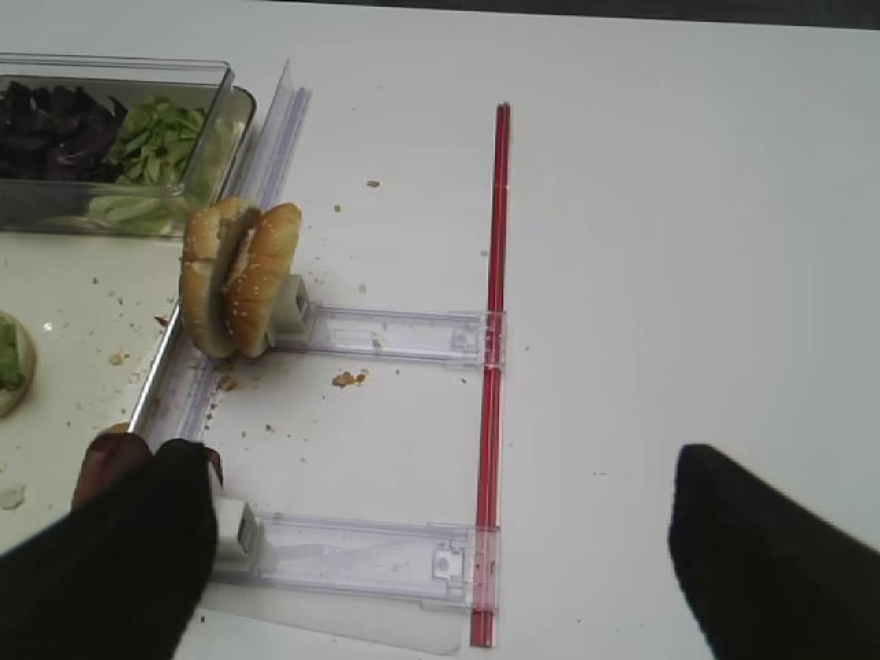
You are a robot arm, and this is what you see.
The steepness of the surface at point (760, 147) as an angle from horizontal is 0°.
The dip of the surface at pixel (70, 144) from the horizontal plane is 2°.
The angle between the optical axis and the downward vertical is 35°.
